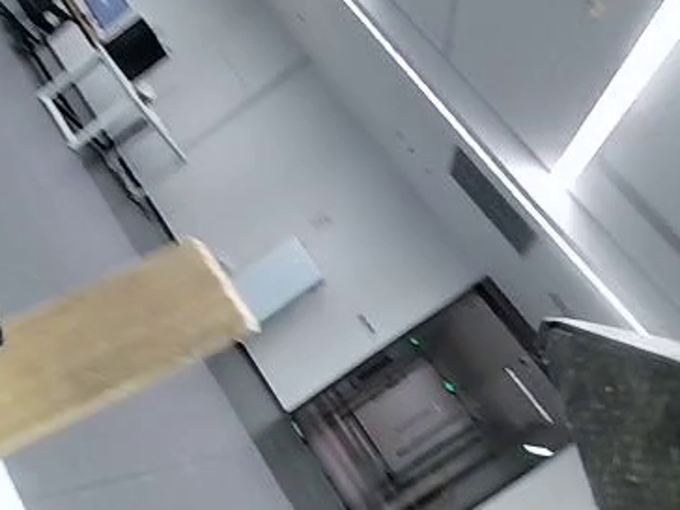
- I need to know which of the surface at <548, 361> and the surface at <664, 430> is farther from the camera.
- The surface at <548, 361>, it's more distant.
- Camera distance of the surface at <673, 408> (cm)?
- Roughly 7.0 cm from the viewpoint.
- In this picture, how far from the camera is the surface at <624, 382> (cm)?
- That's 7.7 cm.
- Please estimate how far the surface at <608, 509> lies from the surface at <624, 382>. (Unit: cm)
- approx 1.9 cm
